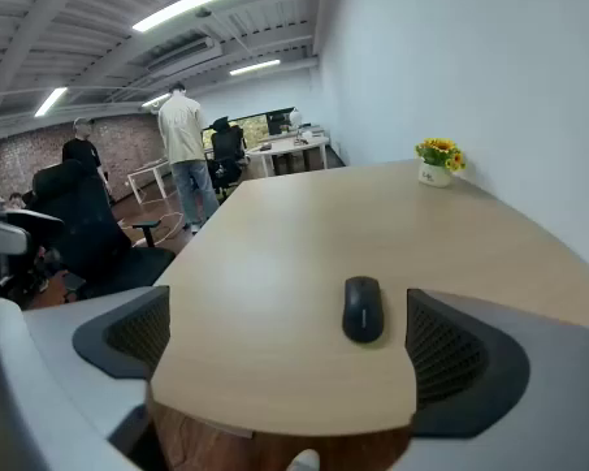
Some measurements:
| depth to point [364, 173] | 0.85 metres |
| point [364, 173] to point [238, 322] straight line | 0.79 metres |
| real distance point [147, 269] to point [450, 306] | 1.26 metres |
| measured depth of point [238, 322] | 0.33 metres |
| point [147, 269] vs point [450, 306] depth delta | 0.87 metres |
| lens-to-point [234, 288] distance | 0.40 metres |
| farthest of point [169, 135] and point [316, 191] | Point [169, 135] |
| straight-line distance point [169, 135] to point [234, 288] | 2.01 metres |
